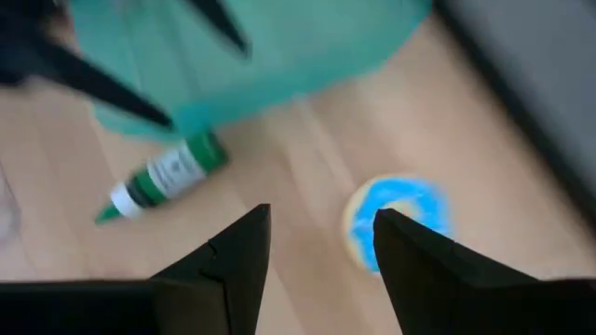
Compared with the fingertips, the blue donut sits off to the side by 0.06 m right.
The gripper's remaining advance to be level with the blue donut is 0.12 m.
